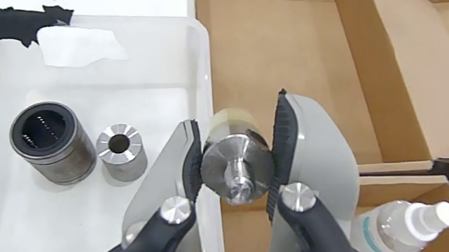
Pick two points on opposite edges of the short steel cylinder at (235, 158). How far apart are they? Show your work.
True size ≈ 2.3 cm
Edge pixels: (203, 154), (273, 164)
Size in pixels = √((273 − 203)² + (164 − 154)²) = 71 px
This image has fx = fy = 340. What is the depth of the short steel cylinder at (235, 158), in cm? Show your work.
Depth = focal length × true size / size in pixels = 340 × 2.3 / 71 = 11.0 cm
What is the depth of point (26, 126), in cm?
27.3
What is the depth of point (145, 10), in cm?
42.8
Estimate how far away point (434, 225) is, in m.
0.213
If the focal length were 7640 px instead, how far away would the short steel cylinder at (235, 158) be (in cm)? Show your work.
Depth = focal length × true size / size in pixels = 7640 × 2.3 / 71 = 247.5 cm
